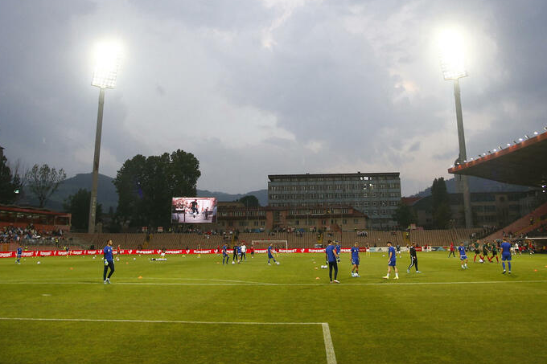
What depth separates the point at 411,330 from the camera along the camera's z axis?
9.07 meters

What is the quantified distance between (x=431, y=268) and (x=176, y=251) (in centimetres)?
5031

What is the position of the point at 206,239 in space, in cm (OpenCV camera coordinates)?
(-1195, 1036, 7771)

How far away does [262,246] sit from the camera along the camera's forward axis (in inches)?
2815

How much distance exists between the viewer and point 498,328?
895cm

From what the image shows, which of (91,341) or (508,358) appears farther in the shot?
(91,341)

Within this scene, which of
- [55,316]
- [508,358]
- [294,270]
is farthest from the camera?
[294,270]

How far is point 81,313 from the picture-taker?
1232cm

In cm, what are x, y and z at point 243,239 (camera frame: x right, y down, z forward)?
(-531, 1058, 7841)

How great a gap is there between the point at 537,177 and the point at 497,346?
2640 inches

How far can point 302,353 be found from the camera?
25.1 ft

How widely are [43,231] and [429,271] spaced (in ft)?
235

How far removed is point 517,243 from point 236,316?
162 feet

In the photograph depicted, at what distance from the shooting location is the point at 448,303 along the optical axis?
12394 millimetres

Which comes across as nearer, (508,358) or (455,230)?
(508,358)

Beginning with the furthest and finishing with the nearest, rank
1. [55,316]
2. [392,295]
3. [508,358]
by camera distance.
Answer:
[392,295] > [55,316] > [508,358]

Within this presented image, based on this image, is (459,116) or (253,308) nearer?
(253,308)

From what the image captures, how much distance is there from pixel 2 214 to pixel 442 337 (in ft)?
262

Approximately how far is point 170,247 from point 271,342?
229ft

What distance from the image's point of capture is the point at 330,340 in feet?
28.1

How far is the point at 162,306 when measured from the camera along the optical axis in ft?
43.9

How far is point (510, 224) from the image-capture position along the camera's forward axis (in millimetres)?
68041

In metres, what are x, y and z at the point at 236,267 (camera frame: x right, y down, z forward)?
(-2.51, 6.12, 30.49)
